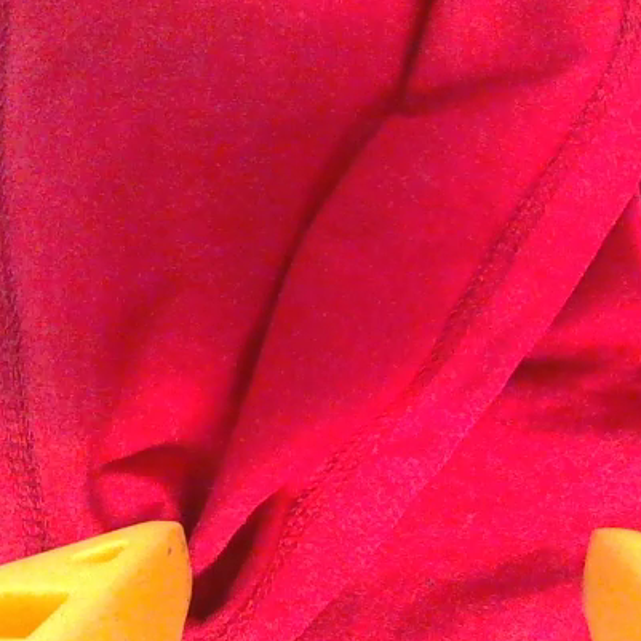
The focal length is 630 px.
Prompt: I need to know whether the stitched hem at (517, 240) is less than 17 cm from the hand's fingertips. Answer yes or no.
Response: yes

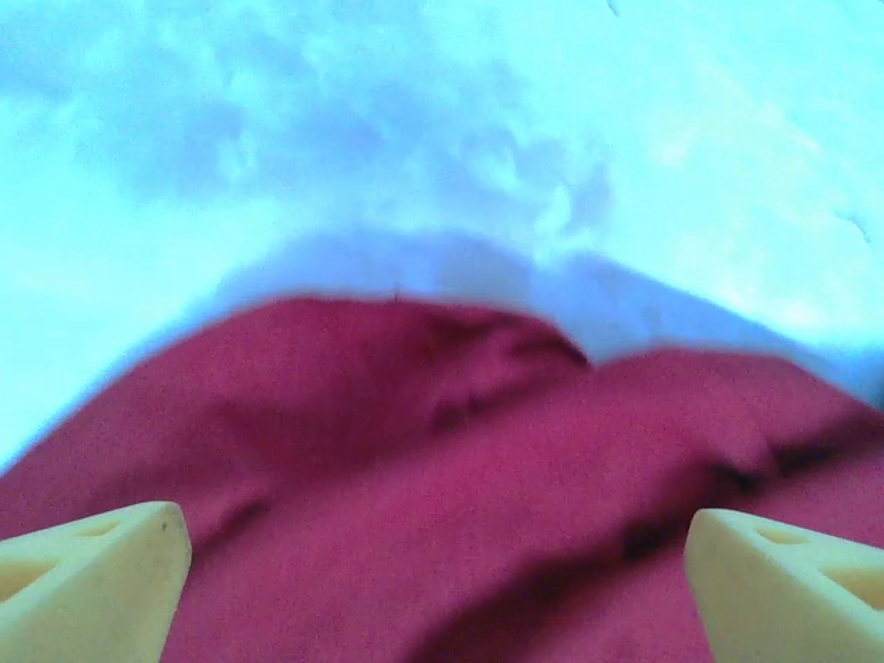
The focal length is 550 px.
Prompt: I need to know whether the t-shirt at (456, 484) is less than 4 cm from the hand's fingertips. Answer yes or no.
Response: no

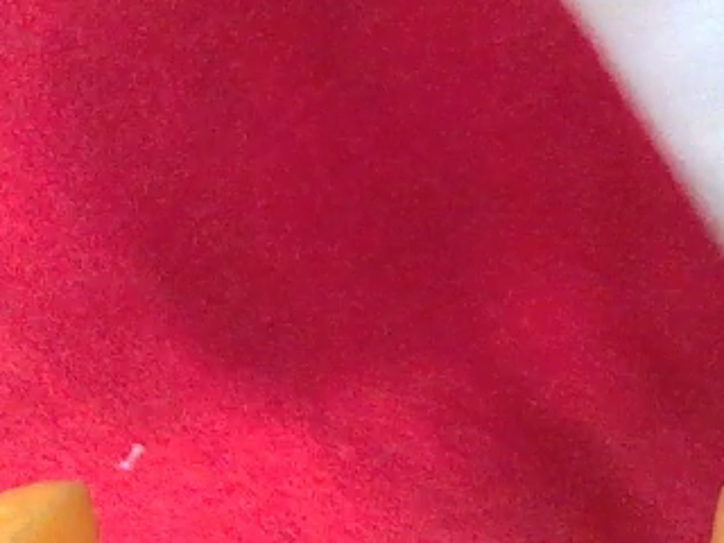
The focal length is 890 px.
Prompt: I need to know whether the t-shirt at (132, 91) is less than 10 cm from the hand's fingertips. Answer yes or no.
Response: yes

